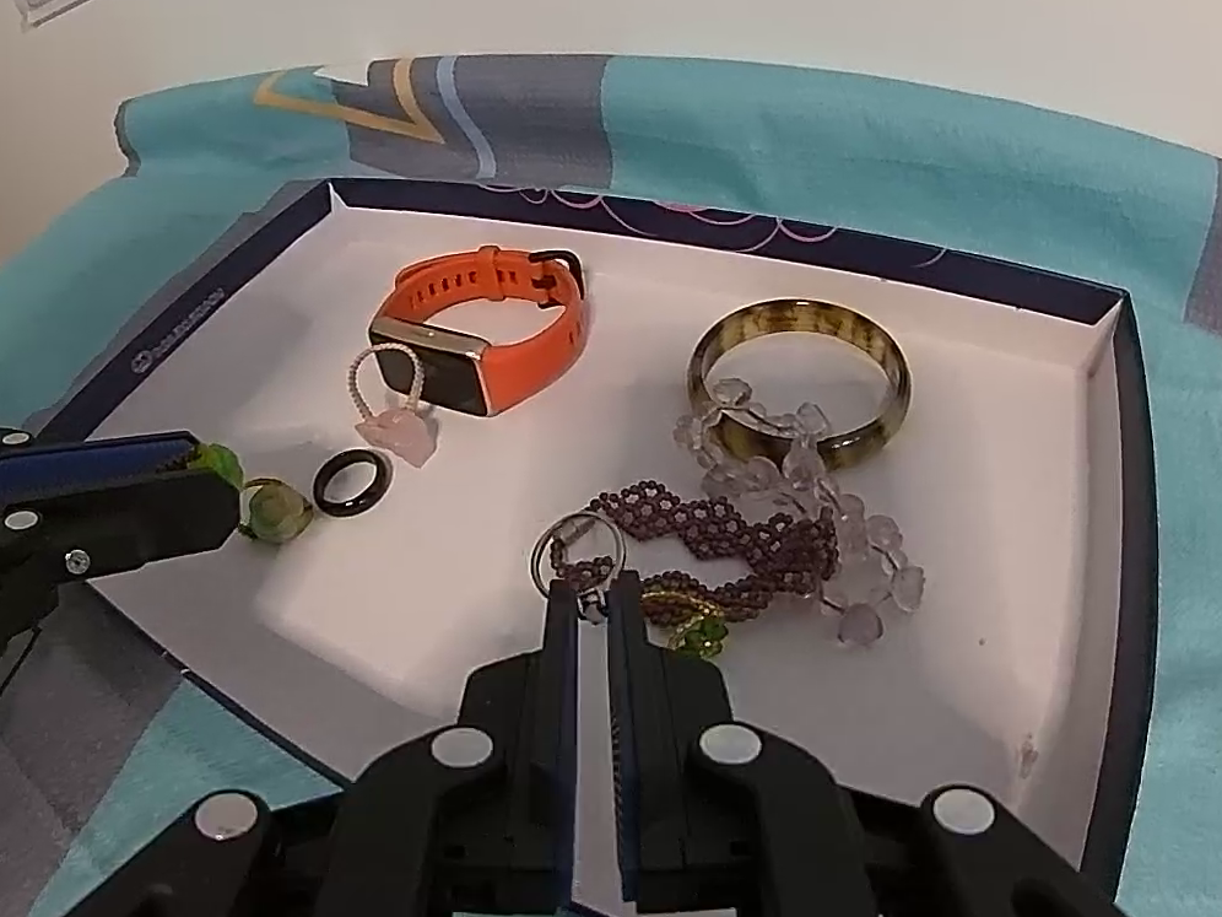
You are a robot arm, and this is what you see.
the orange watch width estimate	6 cm
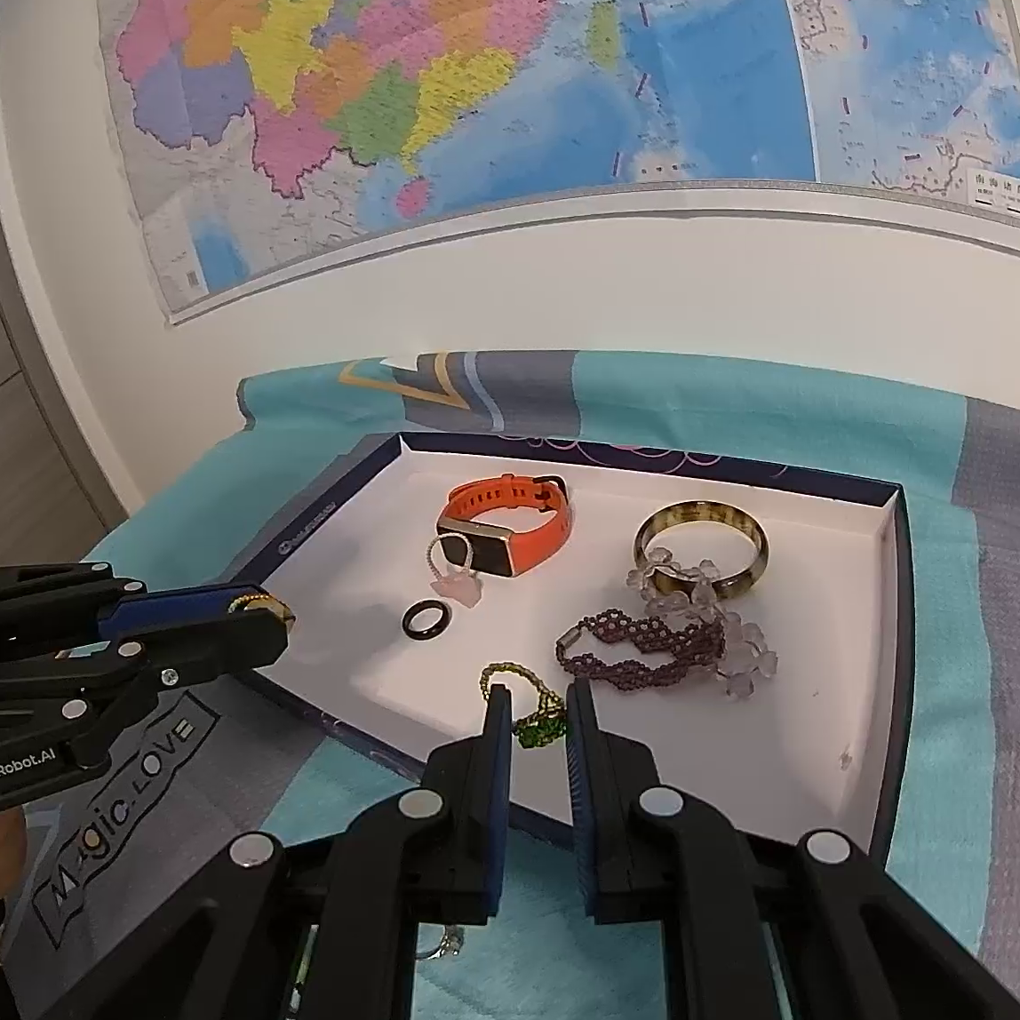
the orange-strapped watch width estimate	6 cm
